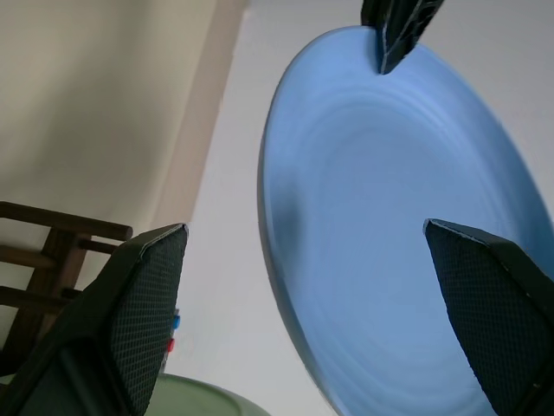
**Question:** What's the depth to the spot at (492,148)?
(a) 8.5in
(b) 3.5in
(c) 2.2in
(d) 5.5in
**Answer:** a

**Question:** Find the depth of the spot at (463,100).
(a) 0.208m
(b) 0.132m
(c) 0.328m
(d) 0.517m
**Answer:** a

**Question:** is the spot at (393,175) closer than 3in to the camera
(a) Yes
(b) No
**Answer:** b

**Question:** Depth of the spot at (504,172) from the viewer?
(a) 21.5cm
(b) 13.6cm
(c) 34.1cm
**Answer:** a

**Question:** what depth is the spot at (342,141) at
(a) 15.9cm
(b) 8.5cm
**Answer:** a

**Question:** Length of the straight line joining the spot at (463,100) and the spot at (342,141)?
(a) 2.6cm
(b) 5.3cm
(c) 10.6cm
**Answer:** c

